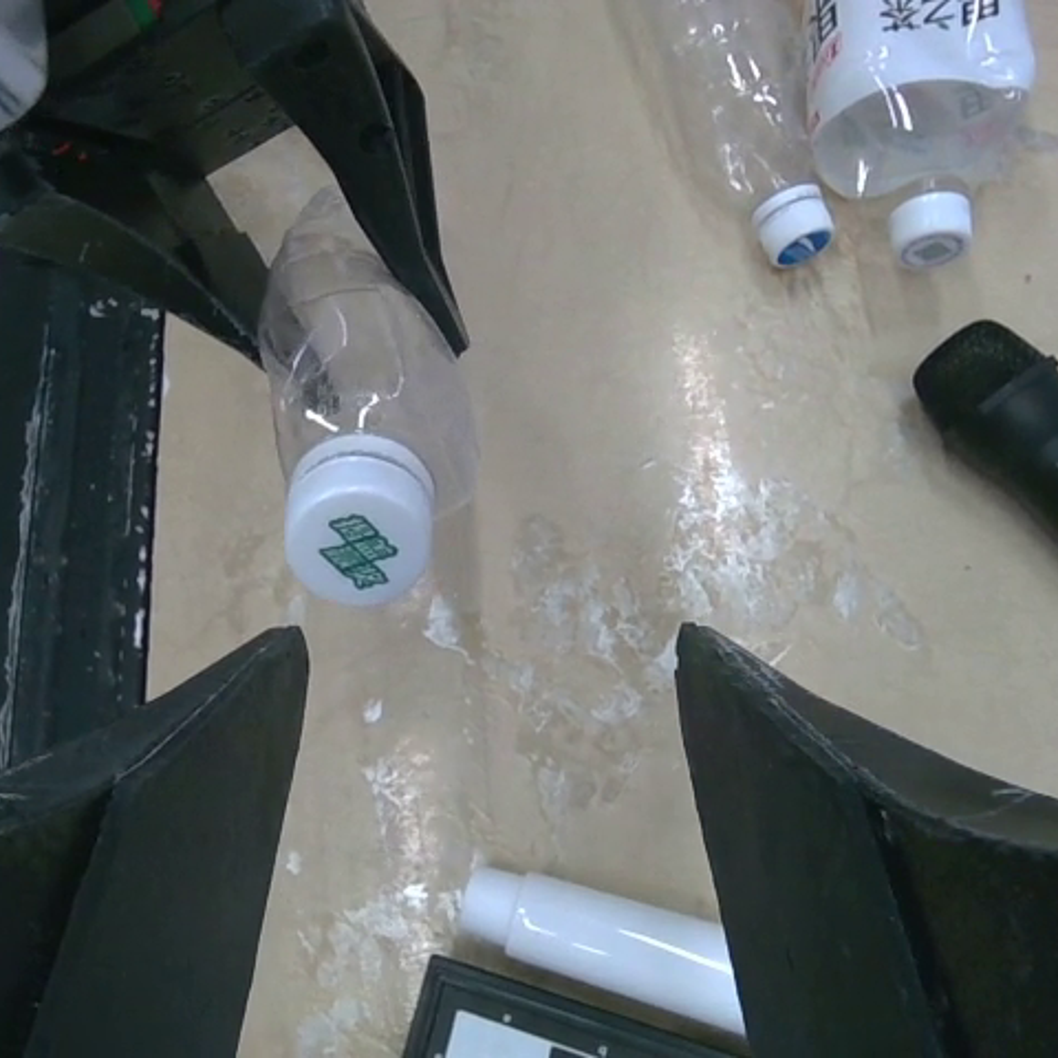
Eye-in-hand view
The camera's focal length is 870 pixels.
- Which would a vertical shutter slit moving right-to-left across the frame expose last, the white tube or the black microphone?
- the white tube
- Sorting items by how far they are from the camera, farthest first, does the white tube come after the white cap near [358, 530]?
- no
- A graduated filter darkens the photo progressively toward its bottom edge. Which of the white tube or the bottle near [373, 417] gets darkened more?
- the white tube
- Compared with the black microphone, does the bottle near [373, 417] need the focus ring turned more toward minimum focus?
- yes
- Applying a synthetic depth-of-field filter focused right near the lens, which would lose less detail, the white tube or the white cap near [358, 530]?
- the white cap
- If this photo were flipped horizontally, which side of the black microphone would the bottle near [373, 417] appear on, left or right?
- right
